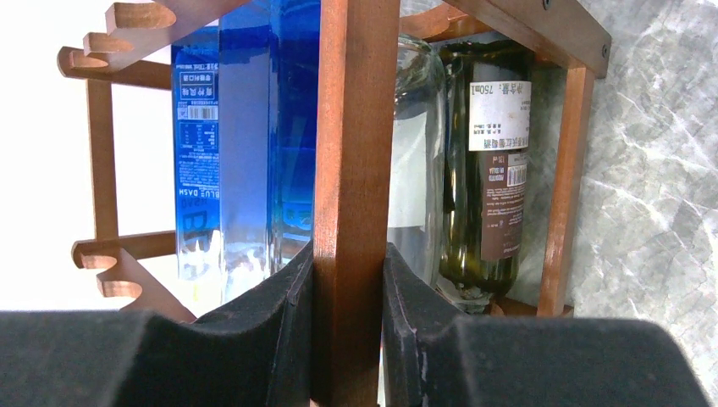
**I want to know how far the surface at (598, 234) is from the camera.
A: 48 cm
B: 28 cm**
B

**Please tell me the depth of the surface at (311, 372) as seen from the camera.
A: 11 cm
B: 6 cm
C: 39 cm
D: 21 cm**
A

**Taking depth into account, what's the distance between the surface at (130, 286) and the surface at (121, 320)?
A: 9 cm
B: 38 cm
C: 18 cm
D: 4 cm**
B

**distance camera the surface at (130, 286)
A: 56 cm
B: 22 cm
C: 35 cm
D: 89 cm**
C

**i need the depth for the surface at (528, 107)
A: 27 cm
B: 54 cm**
A

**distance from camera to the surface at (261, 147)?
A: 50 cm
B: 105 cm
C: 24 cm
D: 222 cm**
C

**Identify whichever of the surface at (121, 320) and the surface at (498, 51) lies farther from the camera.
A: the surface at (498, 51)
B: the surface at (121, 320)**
A

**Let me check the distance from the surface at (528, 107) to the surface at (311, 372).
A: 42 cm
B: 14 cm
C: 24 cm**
C

